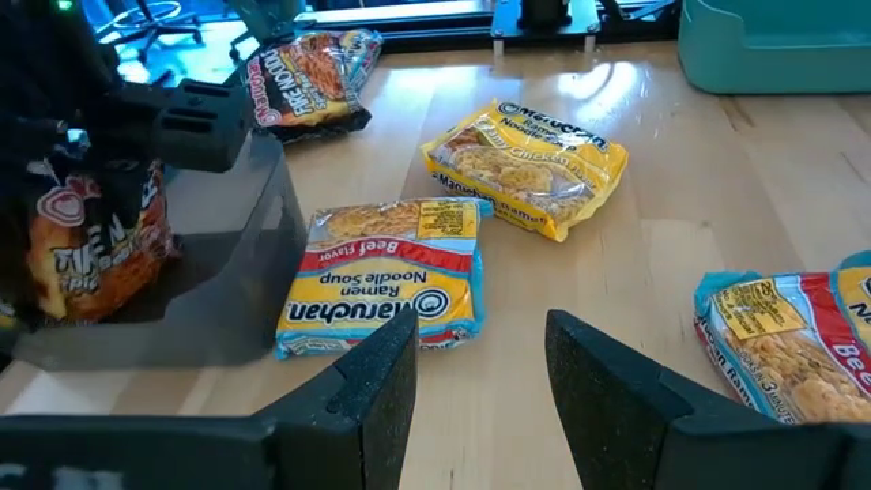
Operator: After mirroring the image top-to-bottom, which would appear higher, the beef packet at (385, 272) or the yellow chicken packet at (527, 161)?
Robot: the beef packet
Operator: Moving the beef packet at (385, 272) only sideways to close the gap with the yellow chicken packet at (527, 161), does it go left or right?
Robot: right
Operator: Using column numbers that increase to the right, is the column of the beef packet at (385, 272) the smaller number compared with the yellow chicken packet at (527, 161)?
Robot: yes
